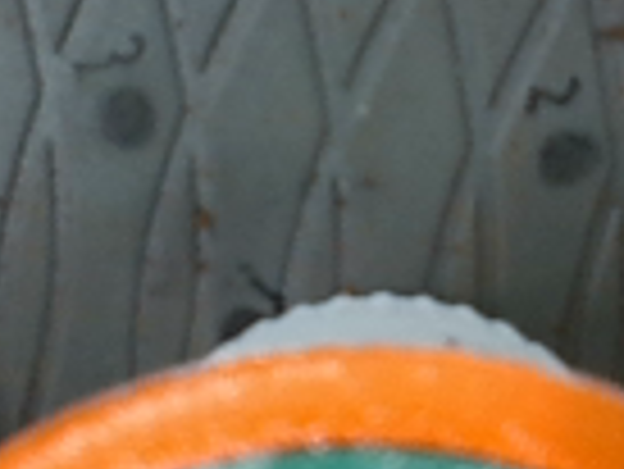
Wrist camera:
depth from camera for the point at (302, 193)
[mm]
96 mm

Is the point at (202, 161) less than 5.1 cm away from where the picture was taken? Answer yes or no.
no

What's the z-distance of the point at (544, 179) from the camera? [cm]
9.5 cm

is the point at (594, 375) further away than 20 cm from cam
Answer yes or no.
no

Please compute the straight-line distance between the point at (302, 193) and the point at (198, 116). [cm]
0.9 cm

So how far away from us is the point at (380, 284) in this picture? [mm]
97 mm

